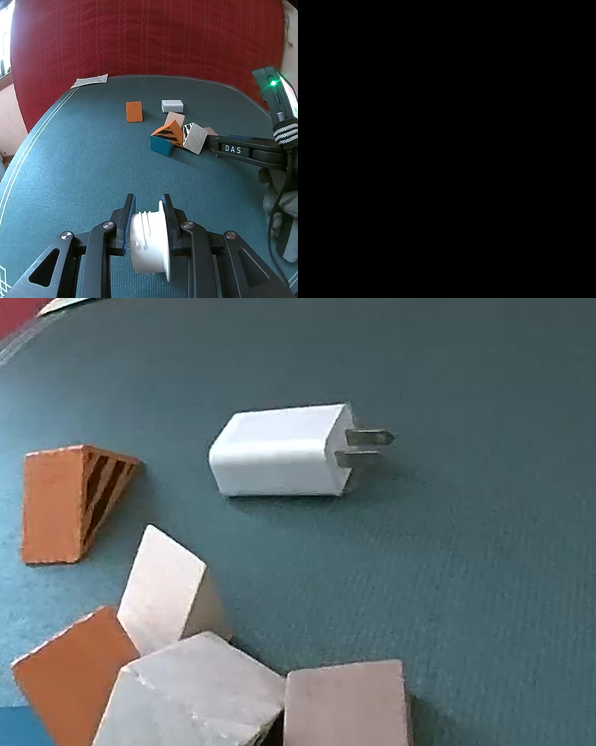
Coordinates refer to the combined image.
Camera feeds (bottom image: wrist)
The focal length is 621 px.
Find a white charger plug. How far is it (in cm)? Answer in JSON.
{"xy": [284, 453], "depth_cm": 19.2}
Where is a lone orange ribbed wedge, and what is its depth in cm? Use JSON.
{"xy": [68, 502], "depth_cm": 19.8}
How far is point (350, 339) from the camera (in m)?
0.298
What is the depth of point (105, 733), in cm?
11.6
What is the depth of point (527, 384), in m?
0.247
